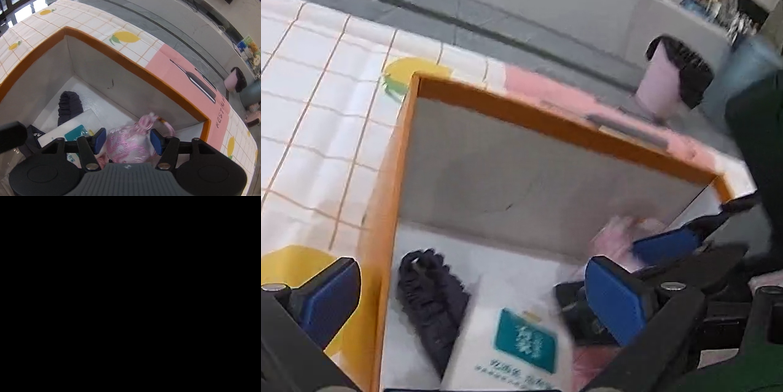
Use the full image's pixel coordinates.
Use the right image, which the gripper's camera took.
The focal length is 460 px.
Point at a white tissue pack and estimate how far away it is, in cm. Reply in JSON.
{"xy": [520, 346], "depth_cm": 21.6}
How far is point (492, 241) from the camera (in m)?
0.299
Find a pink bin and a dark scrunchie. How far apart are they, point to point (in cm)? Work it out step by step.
Pink bin: pixel (663, 80), depth ≈ 136.8 cm
Dark scrunchie: pixel (434, 302), depth ≈ 23.9 cm
Gap across the image ≈ 71.9 cm
Depth gap = 136.8 − 23.9 = 112.9 cm
Straight-line distance = √(gap across the image² + depth gap²) = √(71.9² + 112.9²) = 133.9 cm
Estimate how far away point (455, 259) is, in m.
0.282
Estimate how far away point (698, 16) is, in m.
1.574
